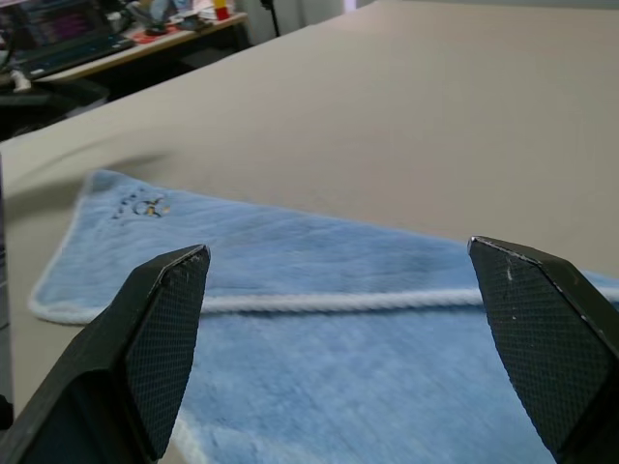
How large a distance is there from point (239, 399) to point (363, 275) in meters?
0.095

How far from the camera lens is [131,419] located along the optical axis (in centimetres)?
6.1

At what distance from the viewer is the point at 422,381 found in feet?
0.555

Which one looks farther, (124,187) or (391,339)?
(124,187)

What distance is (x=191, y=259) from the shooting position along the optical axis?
0.295ft

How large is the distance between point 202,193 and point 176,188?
0.034 m

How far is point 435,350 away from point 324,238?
0.106 meters

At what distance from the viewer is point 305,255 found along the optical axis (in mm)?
245

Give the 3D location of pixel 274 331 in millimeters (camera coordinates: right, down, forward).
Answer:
(-17, 53, 204)

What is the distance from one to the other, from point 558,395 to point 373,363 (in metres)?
0.118

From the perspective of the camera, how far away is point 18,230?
0.362 meters

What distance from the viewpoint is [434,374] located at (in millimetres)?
170

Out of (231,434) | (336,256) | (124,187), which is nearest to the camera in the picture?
(231,434)

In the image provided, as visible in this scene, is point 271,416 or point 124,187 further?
point 124,187

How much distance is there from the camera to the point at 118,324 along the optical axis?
0.062 metres

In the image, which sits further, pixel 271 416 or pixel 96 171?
pixel 96 171

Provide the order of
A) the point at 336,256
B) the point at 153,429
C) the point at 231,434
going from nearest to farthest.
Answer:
1. the point at 153,429
2. the point at 231,434
3. the point at 336,256

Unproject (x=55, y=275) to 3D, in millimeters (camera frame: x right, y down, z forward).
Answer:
(-194, 34, 294)

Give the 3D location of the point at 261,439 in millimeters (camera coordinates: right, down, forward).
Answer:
(-19, 89, 163)

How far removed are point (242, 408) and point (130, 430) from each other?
0.125m

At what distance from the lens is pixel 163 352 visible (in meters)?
0.071

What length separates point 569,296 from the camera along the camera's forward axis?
0.066 meters

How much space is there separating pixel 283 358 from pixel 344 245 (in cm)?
8.9
